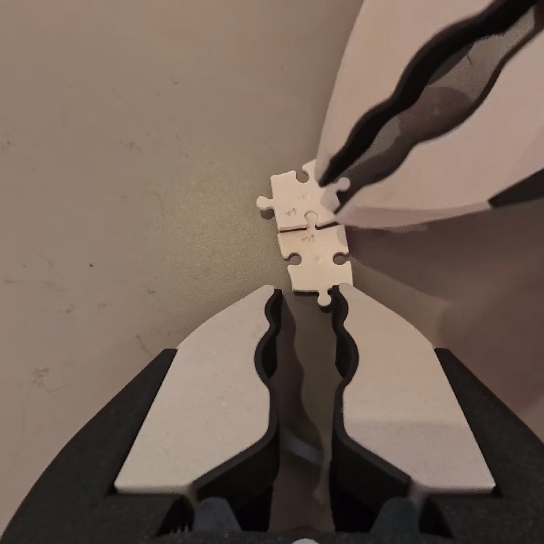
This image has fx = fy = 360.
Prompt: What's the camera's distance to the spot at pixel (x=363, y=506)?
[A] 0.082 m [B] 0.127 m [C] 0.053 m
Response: [B]

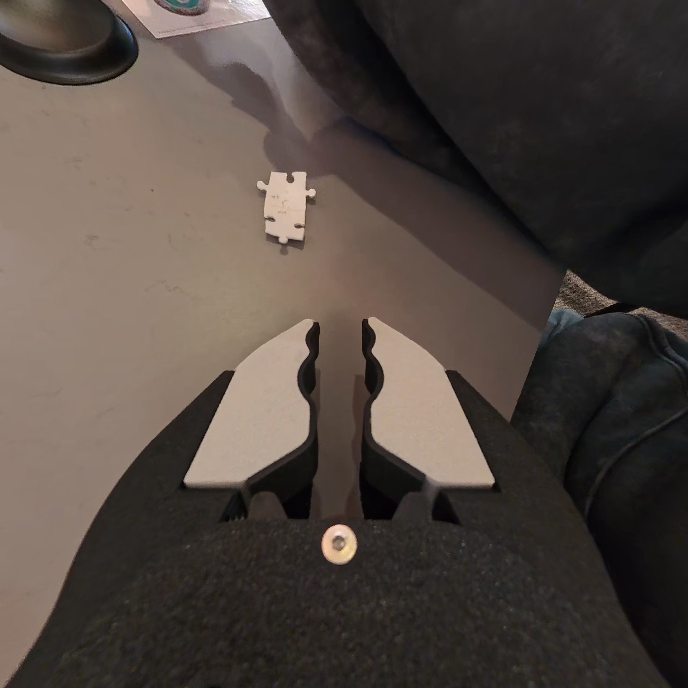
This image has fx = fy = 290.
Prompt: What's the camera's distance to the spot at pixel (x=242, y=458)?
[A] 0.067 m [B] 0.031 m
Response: [A]

